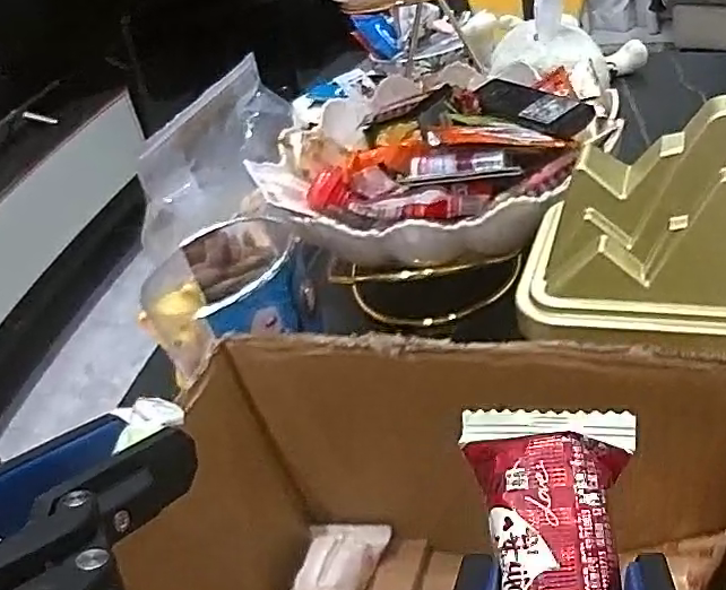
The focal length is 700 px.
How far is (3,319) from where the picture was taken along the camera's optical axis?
1.355 m

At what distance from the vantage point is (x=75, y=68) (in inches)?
69.64

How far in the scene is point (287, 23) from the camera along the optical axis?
6.480 feet

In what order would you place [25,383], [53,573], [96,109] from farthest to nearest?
[96,109] > [25,383] > [53,573]

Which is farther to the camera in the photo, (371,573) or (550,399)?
(371,573)

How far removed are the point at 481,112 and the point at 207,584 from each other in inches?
17.00

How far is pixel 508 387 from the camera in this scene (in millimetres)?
269

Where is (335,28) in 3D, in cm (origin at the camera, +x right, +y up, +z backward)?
(-14.6, 96.5, -243.0)

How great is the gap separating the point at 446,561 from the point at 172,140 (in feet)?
1.307

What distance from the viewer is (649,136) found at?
0.691 meters

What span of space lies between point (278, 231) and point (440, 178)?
4.68 inches

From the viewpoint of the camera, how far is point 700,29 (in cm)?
158.9

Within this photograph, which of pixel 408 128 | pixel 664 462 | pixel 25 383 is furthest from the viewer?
pixel 25 383

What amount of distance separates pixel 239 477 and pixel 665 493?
7.77 inches

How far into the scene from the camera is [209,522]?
301 millimetres

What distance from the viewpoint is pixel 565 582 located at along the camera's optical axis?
0.347 ft

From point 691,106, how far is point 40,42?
170.0 cm

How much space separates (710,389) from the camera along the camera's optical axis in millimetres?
230

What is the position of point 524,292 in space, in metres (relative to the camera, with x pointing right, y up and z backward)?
(0.085, 0.002, -0.365)

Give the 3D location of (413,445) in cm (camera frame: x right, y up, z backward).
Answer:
(2.2, -6.8, -31.1)

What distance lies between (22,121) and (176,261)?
60.47 inches

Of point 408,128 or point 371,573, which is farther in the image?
point 408,128

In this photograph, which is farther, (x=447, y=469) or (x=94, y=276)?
(x=94, y=276)
